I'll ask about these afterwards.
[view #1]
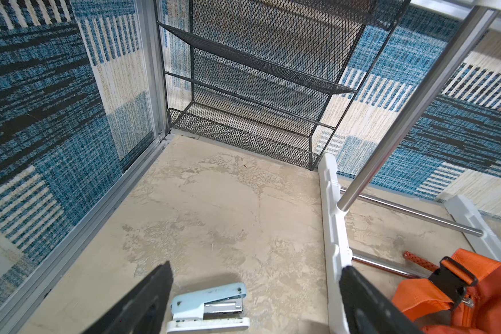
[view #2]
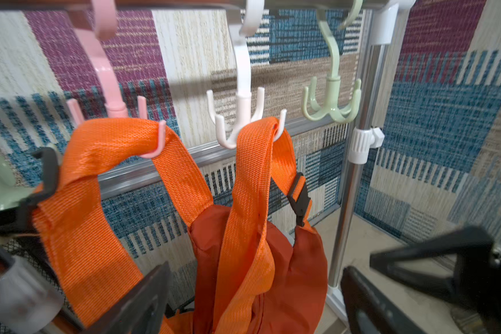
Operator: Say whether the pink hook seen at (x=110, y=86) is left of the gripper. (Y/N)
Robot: Y
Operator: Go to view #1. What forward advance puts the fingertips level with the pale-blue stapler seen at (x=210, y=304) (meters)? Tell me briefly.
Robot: About 0.091m.
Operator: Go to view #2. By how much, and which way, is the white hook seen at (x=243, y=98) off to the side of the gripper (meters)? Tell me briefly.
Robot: Close to 0.012m to the left.
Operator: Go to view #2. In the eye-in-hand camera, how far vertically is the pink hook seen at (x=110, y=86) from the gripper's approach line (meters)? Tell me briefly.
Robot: Offset is 0.075m up.
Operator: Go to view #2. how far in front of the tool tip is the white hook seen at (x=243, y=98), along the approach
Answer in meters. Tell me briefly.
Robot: It's 0.120m.
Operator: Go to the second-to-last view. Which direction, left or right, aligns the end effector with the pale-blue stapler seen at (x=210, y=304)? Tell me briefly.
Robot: Hmm, left.
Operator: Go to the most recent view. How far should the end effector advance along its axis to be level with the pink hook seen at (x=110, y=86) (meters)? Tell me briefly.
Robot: About 0.074m, forward only.
